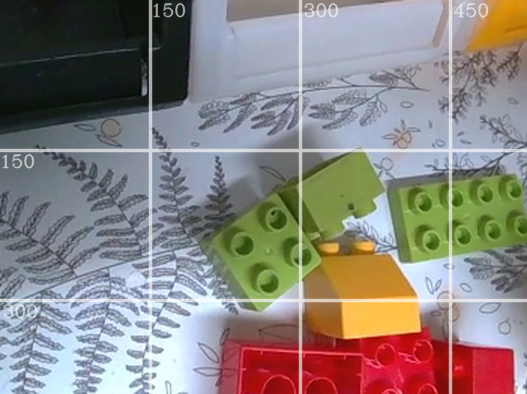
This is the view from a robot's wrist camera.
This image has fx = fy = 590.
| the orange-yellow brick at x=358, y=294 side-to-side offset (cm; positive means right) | +4 |
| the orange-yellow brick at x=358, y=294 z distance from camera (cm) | 21 |
